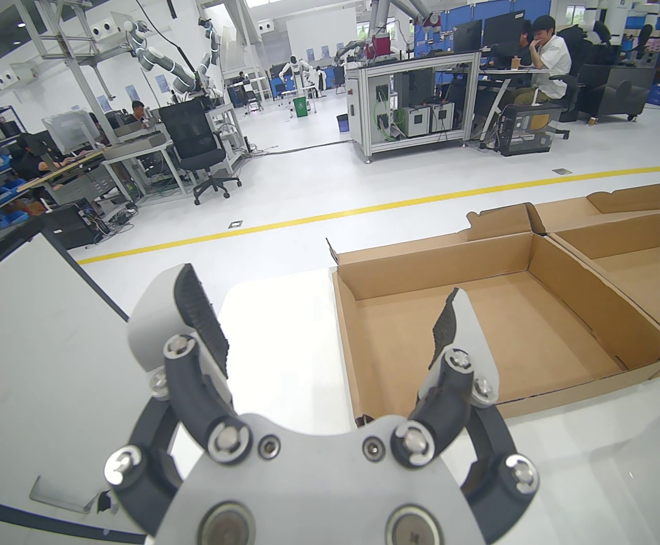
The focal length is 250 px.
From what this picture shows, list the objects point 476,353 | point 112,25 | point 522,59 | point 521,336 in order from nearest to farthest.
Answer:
point 476,353
point 521,336
point 522,59
point 112,25

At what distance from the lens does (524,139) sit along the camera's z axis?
2498 mm

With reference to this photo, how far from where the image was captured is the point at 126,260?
222.6 cm

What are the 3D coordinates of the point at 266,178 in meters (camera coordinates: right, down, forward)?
(-0.732, -1.288, 3.232)

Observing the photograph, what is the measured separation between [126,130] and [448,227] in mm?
4576

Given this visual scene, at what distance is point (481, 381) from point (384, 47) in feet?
11.842

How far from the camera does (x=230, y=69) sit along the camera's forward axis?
498.5 cm

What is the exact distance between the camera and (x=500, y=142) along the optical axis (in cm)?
262.8

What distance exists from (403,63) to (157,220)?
3203 mm

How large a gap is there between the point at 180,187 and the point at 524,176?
154.26 inches

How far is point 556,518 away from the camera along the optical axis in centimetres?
17.7

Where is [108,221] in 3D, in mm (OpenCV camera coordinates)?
(-2684, -690, 2972)

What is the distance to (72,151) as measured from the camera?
2979 mm

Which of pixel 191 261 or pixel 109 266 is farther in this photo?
pixel 109 266

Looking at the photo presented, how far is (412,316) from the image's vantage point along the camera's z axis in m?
0.366

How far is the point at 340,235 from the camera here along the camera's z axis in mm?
1922

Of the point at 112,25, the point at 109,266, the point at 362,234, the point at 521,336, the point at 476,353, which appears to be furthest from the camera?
the point at 112,25

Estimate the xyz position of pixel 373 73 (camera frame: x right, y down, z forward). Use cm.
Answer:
(53.5, -212.8, 248.7)

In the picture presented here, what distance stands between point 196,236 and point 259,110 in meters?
5.371

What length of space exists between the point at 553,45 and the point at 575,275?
141.95 inches

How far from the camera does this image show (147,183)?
12.154ft

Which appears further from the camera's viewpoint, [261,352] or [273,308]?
[273,308]

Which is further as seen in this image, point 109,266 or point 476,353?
point 109,266
